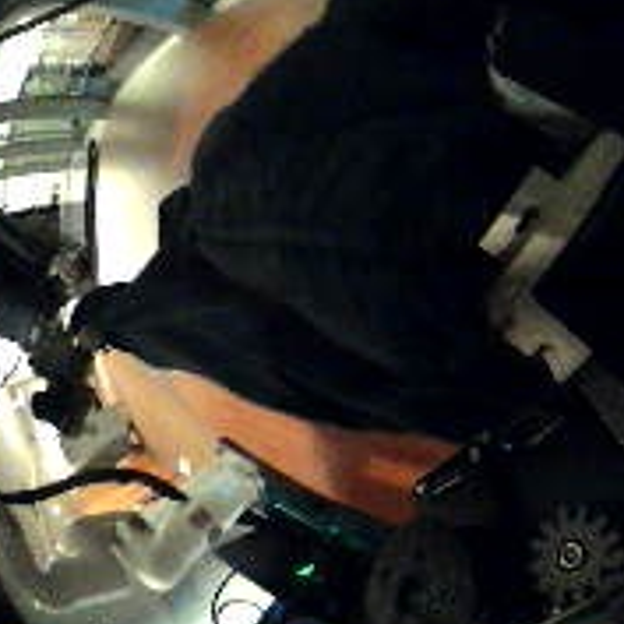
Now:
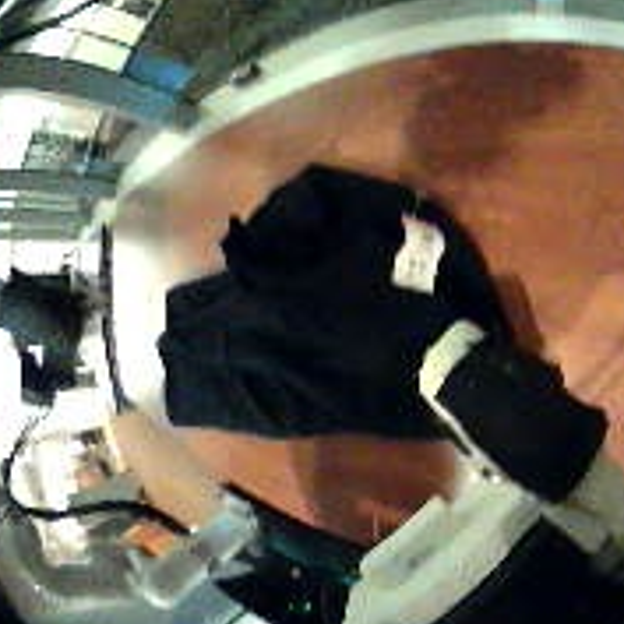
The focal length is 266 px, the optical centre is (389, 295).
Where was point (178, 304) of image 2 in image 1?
[171, 215]
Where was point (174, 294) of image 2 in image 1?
[167, 200]
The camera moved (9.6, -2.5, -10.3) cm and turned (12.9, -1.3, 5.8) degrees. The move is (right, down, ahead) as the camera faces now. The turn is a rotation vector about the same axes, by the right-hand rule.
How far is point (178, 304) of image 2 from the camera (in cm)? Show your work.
Same point in image 1: (171, 215)
Lens distortion: too large to triangulate
Depth by eye ≈ 36.8 cm
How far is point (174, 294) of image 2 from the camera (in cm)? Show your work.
Same point in image 1: (167, 200)
Lens distortion: too large to triangulate
Depth by eye ≈ 37.2 cm
